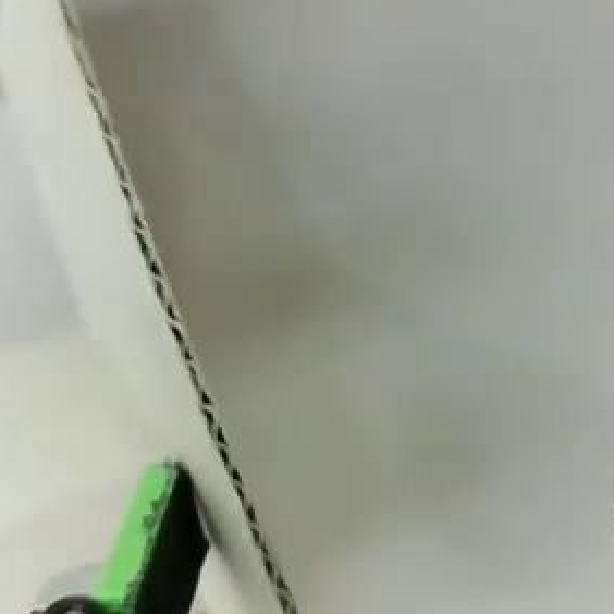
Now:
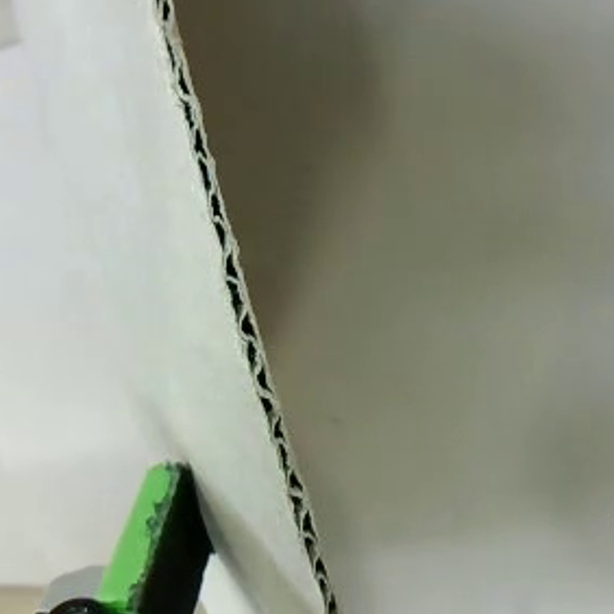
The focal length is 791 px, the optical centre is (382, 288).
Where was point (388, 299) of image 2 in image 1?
[283, 317]
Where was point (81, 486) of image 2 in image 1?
[21, 548]
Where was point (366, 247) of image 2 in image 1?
[259, 274]
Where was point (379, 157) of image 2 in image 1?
[261, 195]
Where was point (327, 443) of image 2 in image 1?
[247, 459]
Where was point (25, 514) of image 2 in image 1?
out of view
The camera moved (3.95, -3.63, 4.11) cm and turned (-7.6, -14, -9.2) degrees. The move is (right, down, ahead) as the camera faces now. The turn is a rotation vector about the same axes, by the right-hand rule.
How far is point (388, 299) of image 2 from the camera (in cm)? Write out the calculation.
Match in image 1: (283, 317)
Lens distortion: small
With the camera's turn undone = (283, 317) rotated by (7.6, 14, 9.2) degrees = (482, 211)
Shift in x = 482 - 388 = 94 px
Pixels from centre = 482 - 382 = 100 px
Depth = (focal length * move right - pixels from centre * move ahead) / shift = (791 * 3.95 - 100 * 4.11) / 94 = (3124.45 - 411) / 94 = 2713.45 / 94 = 28.9 cm
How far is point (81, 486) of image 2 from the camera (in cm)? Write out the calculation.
Match in image 1: (21, 548)
Lens distortion: too large to triangulate
Depth ≈ 32.7 cm
